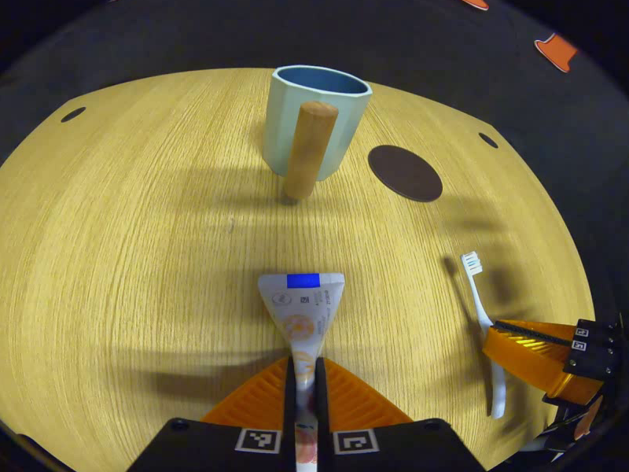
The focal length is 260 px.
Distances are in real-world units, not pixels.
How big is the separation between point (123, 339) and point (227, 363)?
8.2 cm

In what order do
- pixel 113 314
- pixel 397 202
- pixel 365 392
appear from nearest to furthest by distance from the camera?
1. pixel 365 392
2. pixel 113 314
3. pixel 397 202

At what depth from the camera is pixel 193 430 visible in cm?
5.2

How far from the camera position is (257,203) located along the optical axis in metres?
0.210

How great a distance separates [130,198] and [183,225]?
75 mm

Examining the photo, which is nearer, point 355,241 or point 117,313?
point 117,313

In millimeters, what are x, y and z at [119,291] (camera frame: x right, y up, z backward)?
(-148, -44, -144)

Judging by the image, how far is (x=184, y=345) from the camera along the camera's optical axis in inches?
5.33

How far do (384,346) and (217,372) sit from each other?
0.117 meters

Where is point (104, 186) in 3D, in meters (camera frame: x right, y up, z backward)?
(-0.224, 0.069, -0.198)

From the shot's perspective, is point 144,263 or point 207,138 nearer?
point 144,263

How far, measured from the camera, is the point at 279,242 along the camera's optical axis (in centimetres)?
19.2

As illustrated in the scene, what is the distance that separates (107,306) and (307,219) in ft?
0.599

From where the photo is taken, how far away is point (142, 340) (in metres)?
0.130

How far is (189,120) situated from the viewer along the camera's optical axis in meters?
0.275

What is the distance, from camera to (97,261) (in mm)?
152

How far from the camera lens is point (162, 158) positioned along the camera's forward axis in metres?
0.228

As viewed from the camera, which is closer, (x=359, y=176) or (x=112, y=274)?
(x=112, y=274)

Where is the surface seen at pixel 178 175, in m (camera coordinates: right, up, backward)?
(-0.132, 0.070, -0.215)

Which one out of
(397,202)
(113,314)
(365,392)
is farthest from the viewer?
(397,202)

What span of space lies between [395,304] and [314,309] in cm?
7.4

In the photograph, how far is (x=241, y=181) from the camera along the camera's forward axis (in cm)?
22.1

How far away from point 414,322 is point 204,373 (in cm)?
15.9
